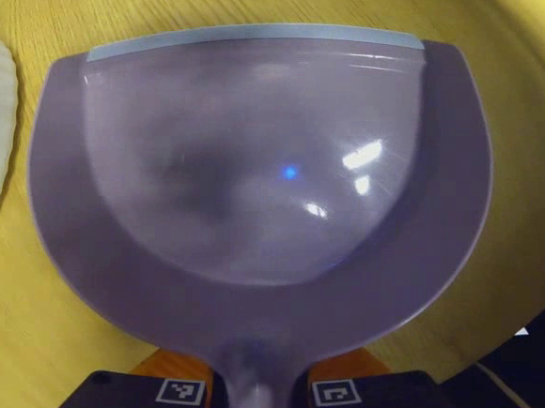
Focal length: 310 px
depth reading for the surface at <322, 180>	13.8cm
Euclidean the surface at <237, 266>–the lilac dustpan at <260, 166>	5.4cm
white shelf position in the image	no white shelf in view
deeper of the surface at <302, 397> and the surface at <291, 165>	the surface at <291, 165>
